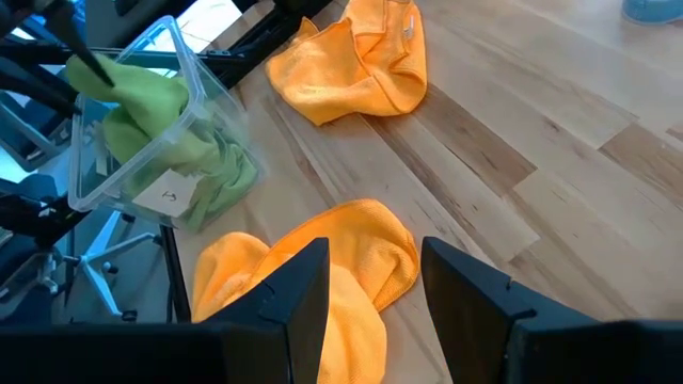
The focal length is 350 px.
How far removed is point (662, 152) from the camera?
0.916 feet

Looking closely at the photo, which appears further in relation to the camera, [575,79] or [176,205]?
[176,205]

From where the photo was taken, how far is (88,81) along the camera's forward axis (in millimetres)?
360

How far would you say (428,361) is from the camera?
0.947 ft

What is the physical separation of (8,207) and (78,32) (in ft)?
1.466

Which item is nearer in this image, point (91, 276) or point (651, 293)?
point (651, 293)

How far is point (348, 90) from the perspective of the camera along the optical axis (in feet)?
1.393

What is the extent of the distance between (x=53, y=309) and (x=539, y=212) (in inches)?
91.28

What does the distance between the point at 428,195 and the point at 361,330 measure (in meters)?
0.147

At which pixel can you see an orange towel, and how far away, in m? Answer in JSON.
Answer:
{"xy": [358, 243], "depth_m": 0.356}

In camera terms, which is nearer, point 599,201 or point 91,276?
point 599,201

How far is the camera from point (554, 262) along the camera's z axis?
279 millimetres

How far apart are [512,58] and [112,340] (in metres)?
0.434

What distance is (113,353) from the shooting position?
3.5 centimetres

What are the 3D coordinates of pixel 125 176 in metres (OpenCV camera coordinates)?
(-0.225, -0.017, 0.347)

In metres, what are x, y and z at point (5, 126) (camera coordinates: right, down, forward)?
(-1.730, -0.337, 1.738)

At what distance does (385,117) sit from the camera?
42.2 cm

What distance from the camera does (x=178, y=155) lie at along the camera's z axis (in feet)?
1.215
